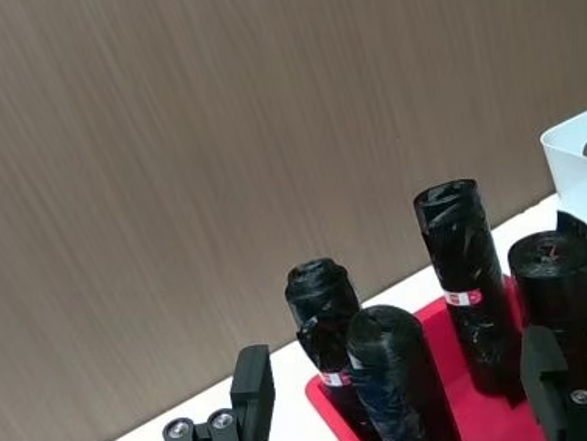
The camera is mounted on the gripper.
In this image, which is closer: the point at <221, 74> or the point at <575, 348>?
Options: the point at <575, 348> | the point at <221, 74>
the point at <575, 348>
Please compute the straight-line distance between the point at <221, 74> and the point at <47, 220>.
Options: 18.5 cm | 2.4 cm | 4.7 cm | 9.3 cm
18.5 cm
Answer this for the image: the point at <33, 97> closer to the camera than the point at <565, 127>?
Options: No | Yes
Yes
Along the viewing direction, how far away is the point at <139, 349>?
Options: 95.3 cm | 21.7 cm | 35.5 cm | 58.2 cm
58.2 cm
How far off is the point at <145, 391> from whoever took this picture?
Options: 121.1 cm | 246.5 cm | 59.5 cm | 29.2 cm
59.5 cm
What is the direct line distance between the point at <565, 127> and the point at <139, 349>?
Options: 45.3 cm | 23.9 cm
45.3 cm
